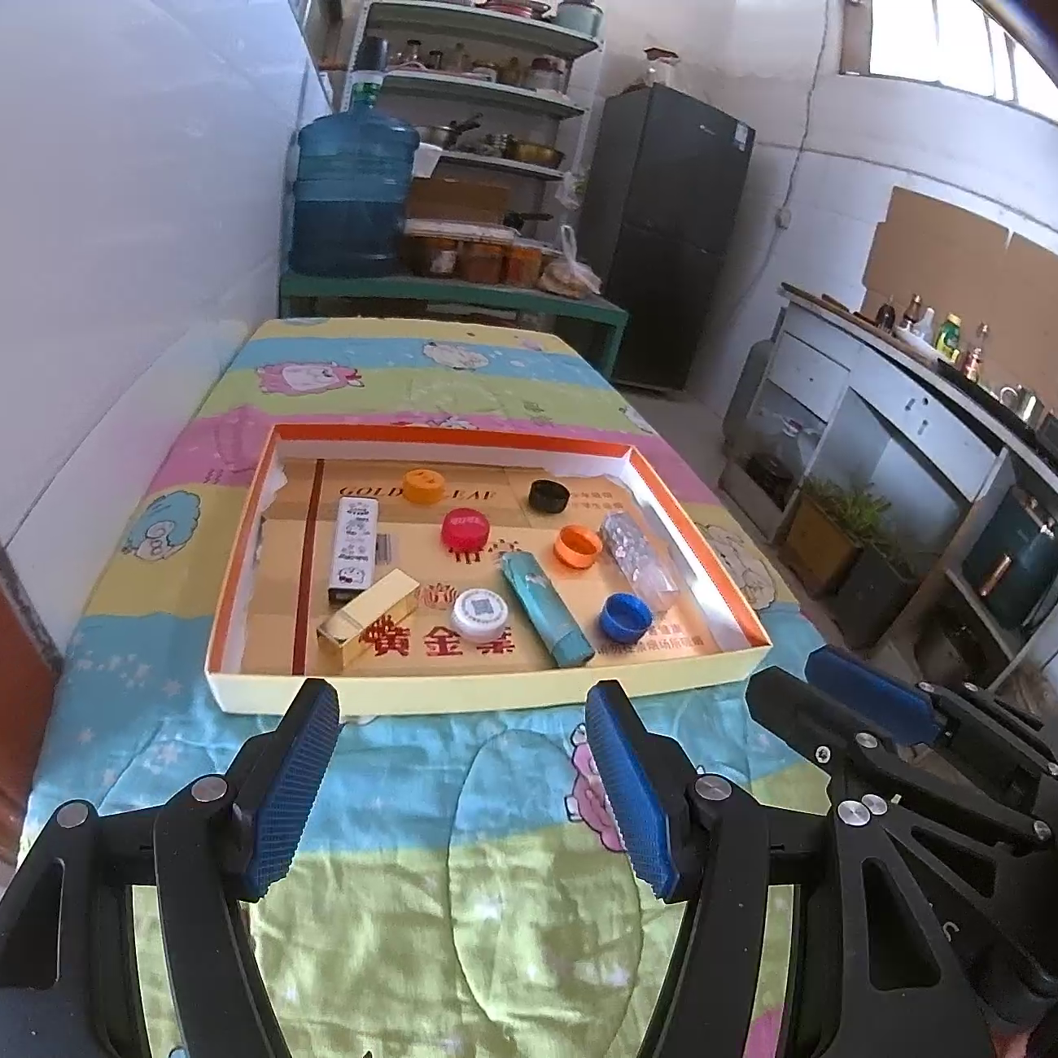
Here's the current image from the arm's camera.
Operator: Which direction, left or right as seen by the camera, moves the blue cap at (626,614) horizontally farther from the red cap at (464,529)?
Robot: right
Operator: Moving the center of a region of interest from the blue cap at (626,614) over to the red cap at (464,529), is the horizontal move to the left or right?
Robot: left
